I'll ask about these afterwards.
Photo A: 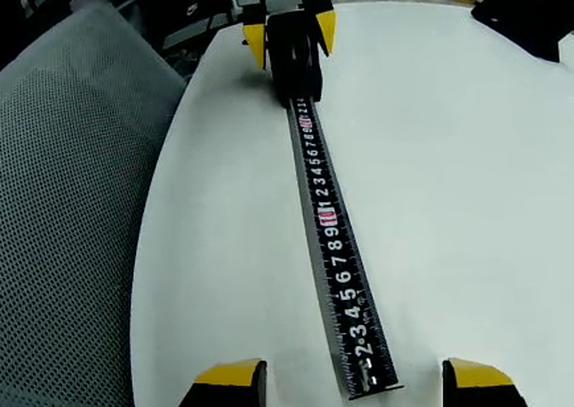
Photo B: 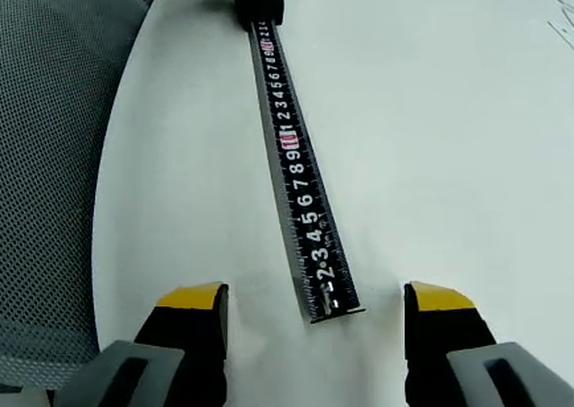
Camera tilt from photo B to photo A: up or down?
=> up
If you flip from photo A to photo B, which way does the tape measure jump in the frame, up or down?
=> up
